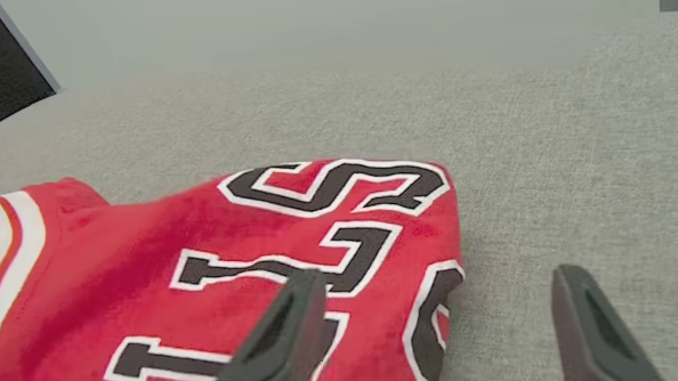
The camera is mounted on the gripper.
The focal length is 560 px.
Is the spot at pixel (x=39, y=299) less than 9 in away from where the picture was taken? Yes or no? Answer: yes
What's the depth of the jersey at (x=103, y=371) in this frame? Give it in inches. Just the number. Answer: 6.4
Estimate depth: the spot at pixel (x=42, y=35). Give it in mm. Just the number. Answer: 988
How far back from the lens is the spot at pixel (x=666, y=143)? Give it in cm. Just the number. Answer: 20.7
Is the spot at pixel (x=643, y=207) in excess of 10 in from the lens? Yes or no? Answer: no
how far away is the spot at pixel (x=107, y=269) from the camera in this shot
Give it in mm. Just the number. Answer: 181
